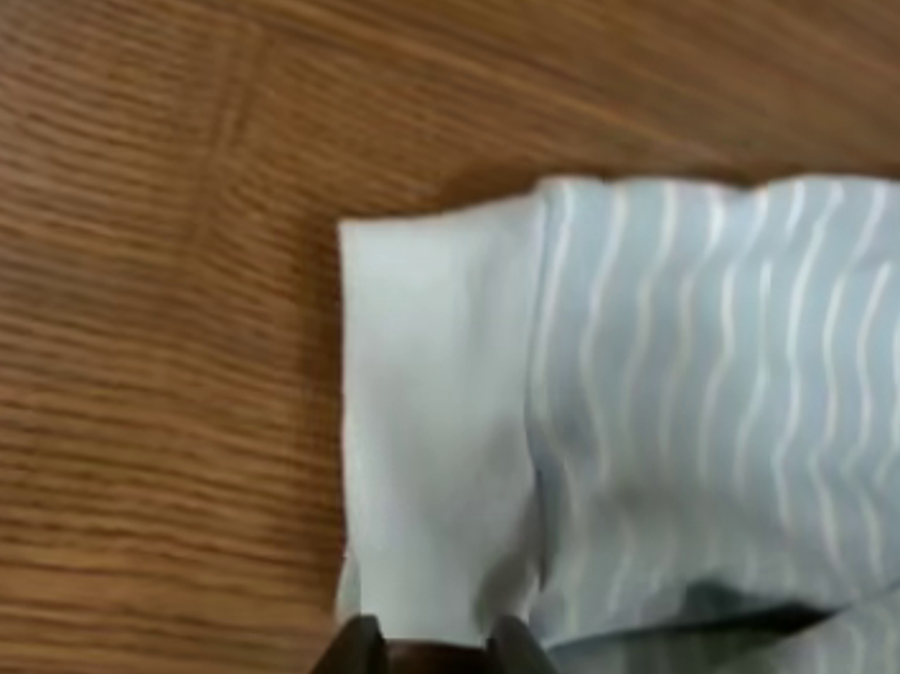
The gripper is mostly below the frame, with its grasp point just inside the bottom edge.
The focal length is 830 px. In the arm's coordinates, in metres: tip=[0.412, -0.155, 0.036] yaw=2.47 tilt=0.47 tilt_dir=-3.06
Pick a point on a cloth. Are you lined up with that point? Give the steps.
Cloth: pixel (852, 398)
Where the gripper would land: (345, 535)
Error right in the picture ≈ 0.109 m
Error up in the picture ≈ 0.016 m
Picture right, in the arm's axes = (cos(yaw), sin(yaw)) = (cos(2.47), sin(2.47)) = (-0.783, 0.622)
Picture up, in the arm's axes = (-sin(yaw), cos(yaw)) = (-0.622, -0.783)
Move = error right · picture right + error up · picture up = 0.109 · (-0.783, 0.622) + 0.016 · (-0.622, -0.783) = (-0.095, 0.055) m
Goal = tip + move = (0.412, -0.155) + (-0.095, 0.055) = (0.317, -0.100) m
Distance to move = √((-0.095)² + 0.055²) = 0.110 m
Lined up (within 0.02 m)? 0.110 ≥ 0.02, so no
